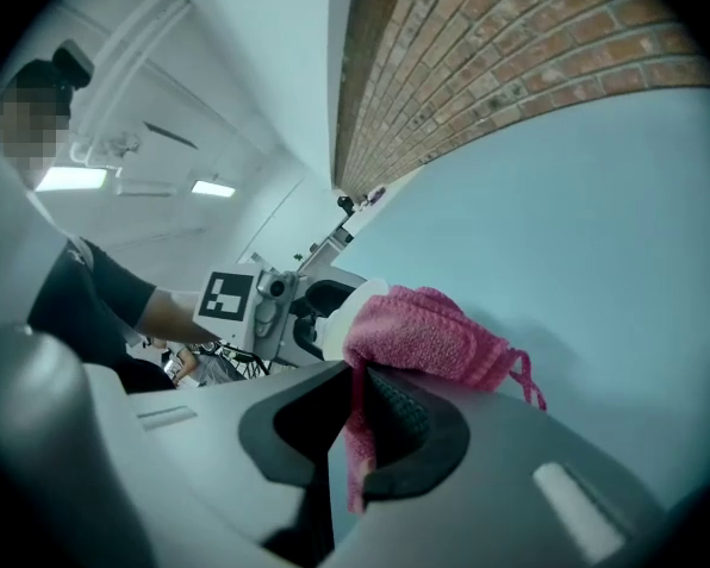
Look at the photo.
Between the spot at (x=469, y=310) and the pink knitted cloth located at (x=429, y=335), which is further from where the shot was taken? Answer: The spot at (x=469, y=310) is the more distant one.
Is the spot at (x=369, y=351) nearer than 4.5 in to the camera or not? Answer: Yes.
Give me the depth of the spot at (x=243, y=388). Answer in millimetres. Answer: The spot at (x=243, y=388) sits about 47 mm away.
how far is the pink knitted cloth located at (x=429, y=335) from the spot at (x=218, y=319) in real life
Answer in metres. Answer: approx 0.183 m
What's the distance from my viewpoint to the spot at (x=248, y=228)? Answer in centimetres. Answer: Close to 412.5 cm.
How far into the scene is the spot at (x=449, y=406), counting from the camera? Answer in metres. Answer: It's roughly 0.045 m from the lens.
